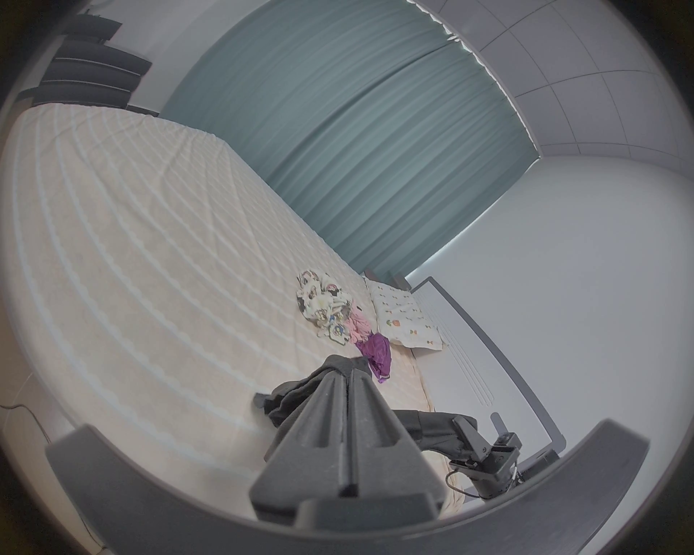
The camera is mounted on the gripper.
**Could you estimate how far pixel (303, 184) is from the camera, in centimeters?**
Its depth is about 156.0 cm.

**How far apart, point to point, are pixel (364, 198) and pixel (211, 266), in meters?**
1.490 m or so.

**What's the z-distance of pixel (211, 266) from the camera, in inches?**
It's about 15.5 in away.

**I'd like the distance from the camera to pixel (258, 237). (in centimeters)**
Looks like 66.7 cm.

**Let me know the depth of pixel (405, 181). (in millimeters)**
Approximately 1553 mm.

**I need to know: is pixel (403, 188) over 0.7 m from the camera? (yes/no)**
Yes.

